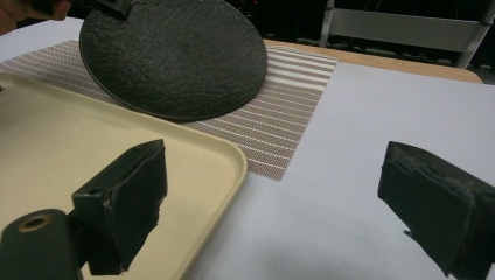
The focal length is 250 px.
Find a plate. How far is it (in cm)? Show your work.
Position in the image: (175, 53)
Edges: (83, 61), (266, 61)
Size in the image = 266 - 83 = 183 px
Real size ≈ 21.3 cm
Depth = focal length × real size / size in the image = 250 × 21.3 / 183 = 29.1 cm
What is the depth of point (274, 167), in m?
0.210
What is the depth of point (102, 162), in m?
0.212
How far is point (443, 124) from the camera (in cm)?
25.2
